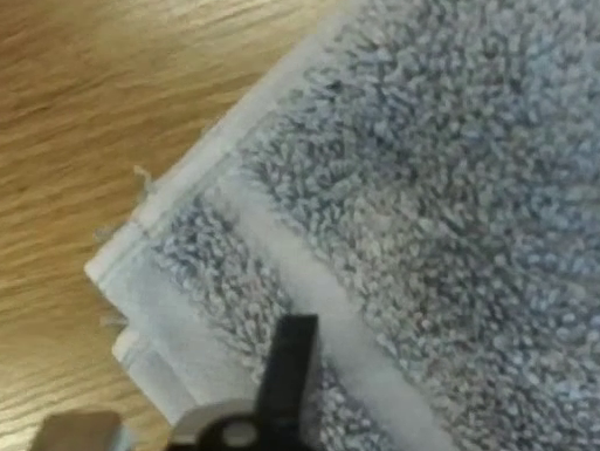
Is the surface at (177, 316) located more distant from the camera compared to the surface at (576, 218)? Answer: yes
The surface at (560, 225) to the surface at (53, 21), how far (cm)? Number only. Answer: 13.1
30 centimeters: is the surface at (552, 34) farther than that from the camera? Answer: no
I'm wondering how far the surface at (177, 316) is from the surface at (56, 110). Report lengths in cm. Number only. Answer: 6.2
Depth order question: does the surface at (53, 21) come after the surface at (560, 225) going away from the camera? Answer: yes
